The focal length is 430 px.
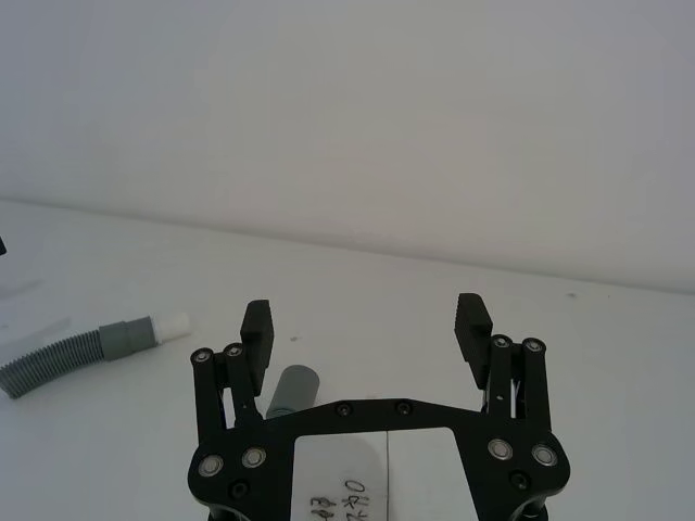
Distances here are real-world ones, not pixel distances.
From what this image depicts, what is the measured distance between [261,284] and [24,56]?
38.2 centimetres

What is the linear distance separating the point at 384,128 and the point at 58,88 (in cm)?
38.4

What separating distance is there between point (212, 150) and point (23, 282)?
0.233m

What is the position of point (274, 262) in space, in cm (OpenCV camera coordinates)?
(-8.0, 0.3, 45.4)

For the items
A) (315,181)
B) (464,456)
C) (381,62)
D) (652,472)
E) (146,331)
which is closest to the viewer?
(464,456)

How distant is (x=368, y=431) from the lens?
112 millimetres

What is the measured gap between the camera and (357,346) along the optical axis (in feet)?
1.171

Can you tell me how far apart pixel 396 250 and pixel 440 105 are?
17.4 cm

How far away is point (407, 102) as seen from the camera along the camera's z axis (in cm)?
42.4

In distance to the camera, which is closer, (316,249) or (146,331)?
(146,331)

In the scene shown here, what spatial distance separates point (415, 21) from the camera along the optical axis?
0.401 m

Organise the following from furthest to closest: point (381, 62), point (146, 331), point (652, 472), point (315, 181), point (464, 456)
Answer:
point (315, 181)
point (381, 62)
point (146, 331)
point (652, 472)
point (464, 456)

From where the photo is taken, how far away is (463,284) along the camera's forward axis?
0.440 meters

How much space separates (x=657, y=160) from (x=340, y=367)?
0.357m

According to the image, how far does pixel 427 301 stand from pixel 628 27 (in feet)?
0.969

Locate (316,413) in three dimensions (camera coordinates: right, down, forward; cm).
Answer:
(-0.9, 4.2, 11.8)

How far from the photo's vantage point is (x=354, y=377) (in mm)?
330

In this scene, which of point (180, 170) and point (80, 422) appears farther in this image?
point (180, 170)

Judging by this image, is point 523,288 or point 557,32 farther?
point 523,288

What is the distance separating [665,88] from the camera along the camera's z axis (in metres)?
0.375

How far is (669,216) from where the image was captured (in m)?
0.431

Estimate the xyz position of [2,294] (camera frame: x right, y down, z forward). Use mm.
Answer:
(-316, 32, 385)

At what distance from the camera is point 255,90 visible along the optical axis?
0.454m
